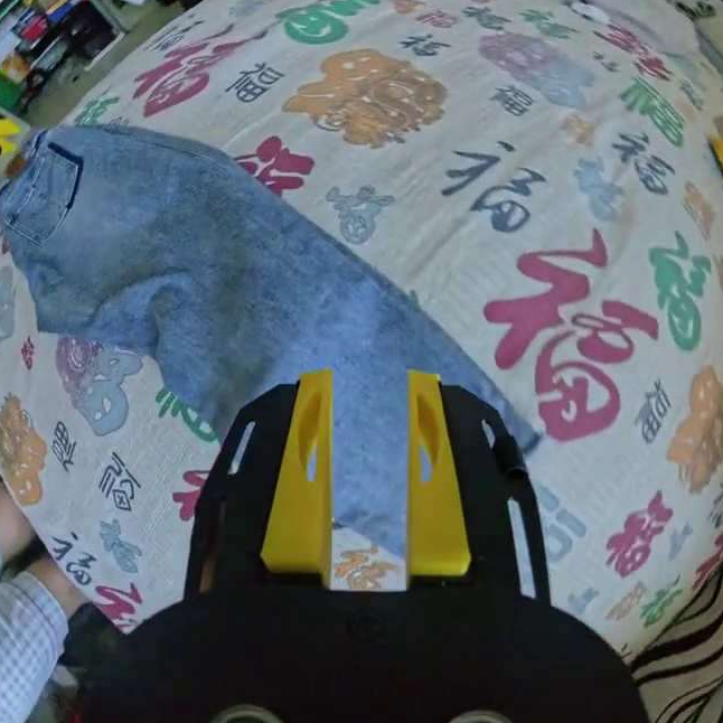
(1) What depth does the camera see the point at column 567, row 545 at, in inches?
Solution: It's 11.3 in away.
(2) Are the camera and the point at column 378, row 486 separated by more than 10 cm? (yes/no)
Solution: yes
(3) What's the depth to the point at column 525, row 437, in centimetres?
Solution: 28.6 cm.
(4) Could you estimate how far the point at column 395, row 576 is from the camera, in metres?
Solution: Around 0.296 m.
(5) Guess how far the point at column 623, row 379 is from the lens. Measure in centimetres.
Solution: It's roughly 28.6 cm from the lens.
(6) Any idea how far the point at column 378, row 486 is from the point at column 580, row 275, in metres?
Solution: It comes to 0.313 m.
